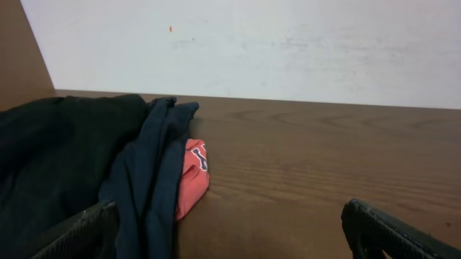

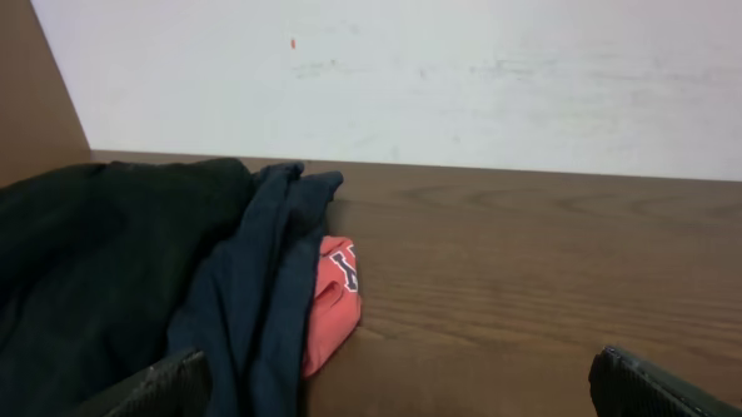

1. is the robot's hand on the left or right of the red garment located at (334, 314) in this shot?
right
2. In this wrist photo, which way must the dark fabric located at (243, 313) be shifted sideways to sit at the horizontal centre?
right
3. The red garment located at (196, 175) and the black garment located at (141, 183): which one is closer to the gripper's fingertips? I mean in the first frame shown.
black garment
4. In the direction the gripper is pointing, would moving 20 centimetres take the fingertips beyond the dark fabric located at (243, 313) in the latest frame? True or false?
true
